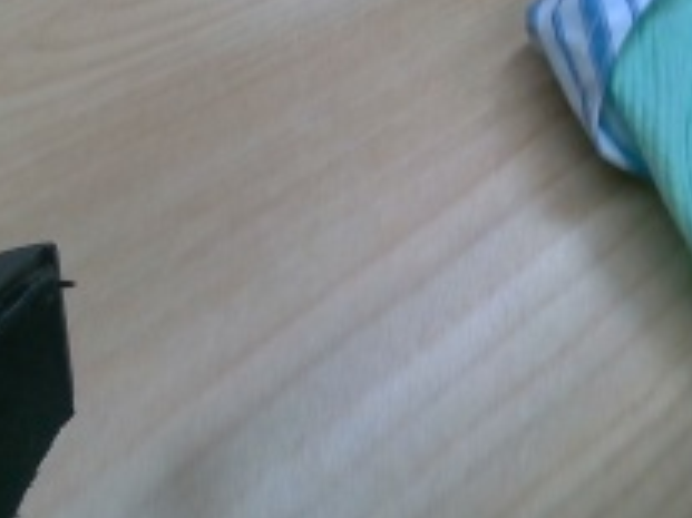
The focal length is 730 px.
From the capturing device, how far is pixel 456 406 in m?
0.144

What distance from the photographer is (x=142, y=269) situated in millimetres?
156

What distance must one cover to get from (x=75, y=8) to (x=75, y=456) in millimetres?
118

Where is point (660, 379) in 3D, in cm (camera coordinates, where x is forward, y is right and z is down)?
(14.6, 6.2, 2.4)

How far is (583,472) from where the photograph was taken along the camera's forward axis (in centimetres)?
13.9

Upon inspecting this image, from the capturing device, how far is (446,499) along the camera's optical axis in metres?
0.137

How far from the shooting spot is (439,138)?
17.0 cm

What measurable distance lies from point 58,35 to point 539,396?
0.483ft

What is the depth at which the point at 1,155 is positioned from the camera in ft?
0.552

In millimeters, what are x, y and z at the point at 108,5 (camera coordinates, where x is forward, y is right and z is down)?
(189, -64, -68)

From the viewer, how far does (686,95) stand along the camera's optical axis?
0.150m

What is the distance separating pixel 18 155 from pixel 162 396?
0.232 ft

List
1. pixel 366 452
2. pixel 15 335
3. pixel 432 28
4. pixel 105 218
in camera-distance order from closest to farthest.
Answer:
1. pixel 15 335
2. pixel 366 452
3. pixel 105 218
4. pixel 432 28

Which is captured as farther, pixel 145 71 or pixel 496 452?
pixel 145 71

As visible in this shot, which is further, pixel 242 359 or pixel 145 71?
pixel 145 71

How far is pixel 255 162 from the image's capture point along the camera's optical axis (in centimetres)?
16.8

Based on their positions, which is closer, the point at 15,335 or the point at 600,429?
the point at 15,335

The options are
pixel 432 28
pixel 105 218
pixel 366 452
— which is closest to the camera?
pixel 366 452

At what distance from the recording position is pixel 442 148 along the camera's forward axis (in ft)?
0.555

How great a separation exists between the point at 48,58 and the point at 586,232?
13.8 centimetres

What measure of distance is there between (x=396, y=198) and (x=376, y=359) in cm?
3.8

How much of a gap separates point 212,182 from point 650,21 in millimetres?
103

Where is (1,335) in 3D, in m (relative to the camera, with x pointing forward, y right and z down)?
(0.076, -0.037, 0.008)
